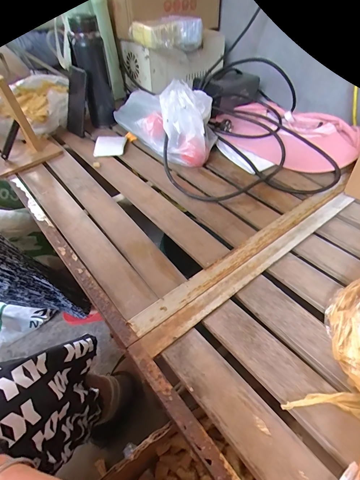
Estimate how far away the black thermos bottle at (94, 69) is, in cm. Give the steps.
Opposite edges: (80, 14), (103, 127)
Actual size ≈ 32.5 cm
Size in the image = √((103 − 80)² + (127 − 14)²) = 115 px
Focal length ≈ 280 px
Distance from the camera = focal length × actual size ÷ size in the image = 280 × 32.5 ÷ 115 = 79.1 cm
